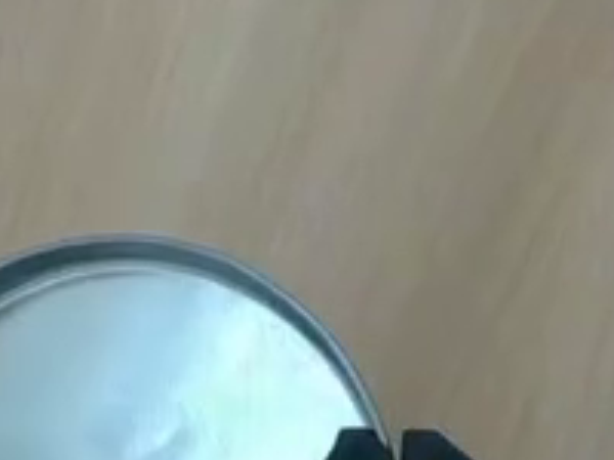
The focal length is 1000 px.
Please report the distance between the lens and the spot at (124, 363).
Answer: About 12.8 cm
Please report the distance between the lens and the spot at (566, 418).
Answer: About 21.2 cm
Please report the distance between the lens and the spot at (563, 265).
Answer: About 22.1 cm
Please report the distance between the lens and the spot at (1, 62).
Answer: About 22.6 cm
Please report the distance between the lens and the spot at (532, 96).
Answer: About 23.1 cm
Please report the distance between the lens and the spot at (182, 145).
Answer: About 22.3 cm
